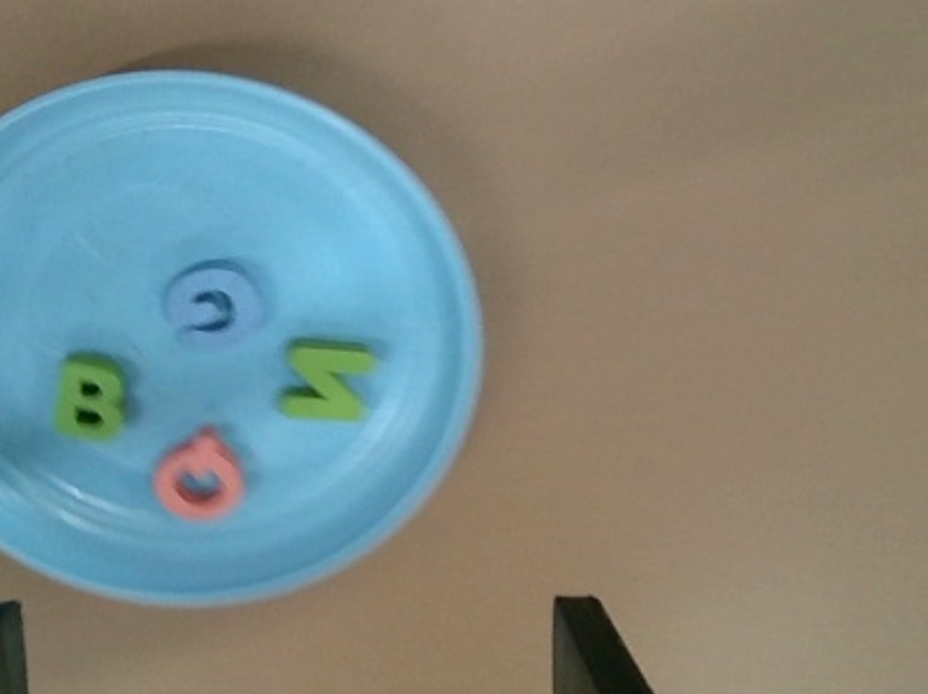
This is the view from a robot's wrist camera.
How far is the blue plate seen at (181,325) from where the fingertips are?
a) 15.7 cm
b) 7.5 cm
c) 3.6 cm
a)
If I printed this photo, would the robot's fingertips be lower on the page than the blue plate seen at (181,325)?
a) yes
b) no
a)
